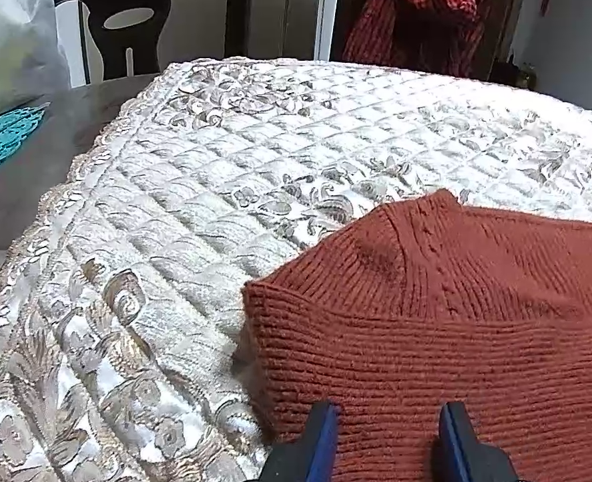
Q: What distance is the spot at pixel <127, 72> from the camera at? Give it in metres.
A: Approximately 0.613m.
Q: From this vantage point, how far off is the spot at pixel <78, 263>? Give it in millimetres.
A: 202mm.
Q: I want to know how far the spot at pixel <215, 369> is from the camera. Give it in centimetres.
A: I'd estimate 15.3cm.
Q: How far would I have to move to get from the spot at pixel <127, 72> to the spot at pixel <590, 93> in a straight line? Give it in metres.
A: approx 2.622m
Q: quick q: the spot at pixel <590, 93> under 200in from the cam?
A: yes
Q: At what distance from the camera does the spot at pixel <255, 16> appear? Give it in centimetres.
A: I'd say 87.0cm.
